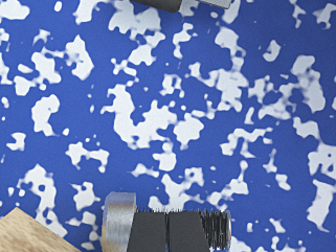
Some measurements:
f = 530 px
In this image, the depth of the bolt at (123, 219) is roughly 193 millimetres.
The distance separating the bolt at (123, 219) and the spot at (72, 83) is roughly 58 millimetres.
The actual distance between the spot at (0, 9) and the spot at (260, 224) is close to 136 millimetres.
The z-distance from the camera to the spot at (208, 34) is 211 millimetres.
The 3D distance between the spot at (208, 34) and the spot at (70, 68) comes to 57 millimetres.
Measured from the camera, the spot at (111, 211) is 194 millimetres away.
From the viewpoint of this photo, the spot at (0, 9) is 210 millimetres away.
The estimated depth of the spot at (70, 68) from the camera is 212 millimetres.
